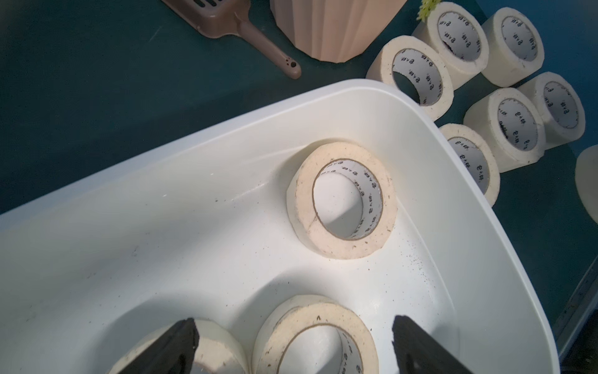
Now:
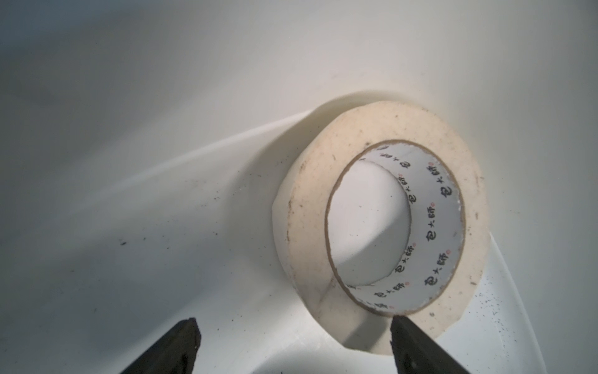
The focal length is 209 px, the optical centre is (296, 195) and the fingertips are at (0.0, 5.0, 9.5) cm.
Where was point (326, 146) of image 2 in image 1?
[313, 158]
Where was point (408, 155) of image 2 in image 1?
[354, 167]
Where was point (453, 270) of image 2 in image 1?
[377, 222]
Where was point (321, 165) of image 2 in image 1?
[311, 166]
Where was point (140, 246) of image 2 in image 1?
[223, 203]
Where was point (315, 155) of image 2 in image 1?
[308, 162]
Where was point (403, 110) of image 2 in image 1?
[348, 146]
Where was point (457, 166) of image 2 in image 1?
[377, 172]
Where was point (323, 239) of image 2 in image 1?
[311, 198]
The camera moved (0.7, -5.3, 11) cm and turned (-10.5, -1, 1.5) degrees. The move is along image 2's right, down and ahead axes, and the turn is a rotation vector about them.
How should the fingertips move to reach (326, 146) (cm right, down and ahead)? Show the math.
In image 1: (313, 158)
Lens distortion: small, but non-square pixels can throw off triangulation
Depth by eye ≈ 9.6 cm
Right of the camera ≈ 1.4 cm
Down from the camera ≈ -2.1 cm
From the fingertips = (right, down, depth) - fingertips = (1.4, -2.1, 9.6) - (0.0, 5.0, 9.5) = (1.4, -7.1, 0.1) cm
Between the fingers? no
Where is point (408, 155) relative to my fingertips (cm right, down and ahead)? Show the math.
In image 1: (354, 167)
Lens distortion: small
Without the rotation = (354, 167) rotated by (10.5, 1, -1.5) degrees = (359, 125)
Shift in x = 359 - 408 = -49 px
Pixels from centre = 359 - 296 = 63 px
Depth = (focal length * move right - pixels from centre * move ahead) / shift = (209 * 0.7 - 63 * 11) / (-49) = (146.3 - 693) / (-49) = -546.7 / (-49) = 11.2 cm
Right of the camera = (x - centre x) * depth / focal length = (408 - 296) * 11.2 / 209 = 6.0 cm
Down from the camera = (y - centre y) * depth / focal length = (155 - 195) * 11.2 / 209 = -2.1 cm
From the fingertips = (right, down, depth) - fingertips = (6.0, -2.1, 11.2) - (0.0, 5.0, 9.5) = (6.0, -7.1, 1.7) cm
Between the fingers? no
